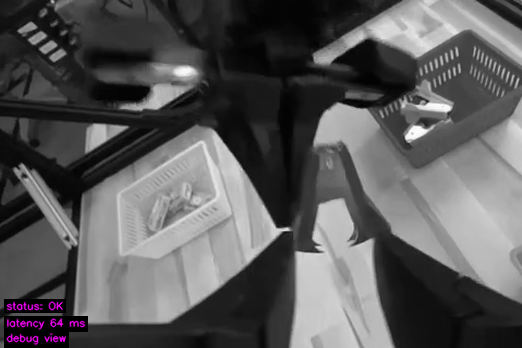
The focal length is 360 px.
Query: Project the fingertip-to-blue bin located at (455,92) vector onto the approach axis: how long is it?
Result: 36.9 centimetres
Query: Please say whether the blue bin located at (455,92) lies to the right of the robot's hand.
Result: Yes
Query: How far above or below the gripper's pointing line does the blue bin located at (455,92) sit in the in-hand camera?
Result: 1.5 centimetres up
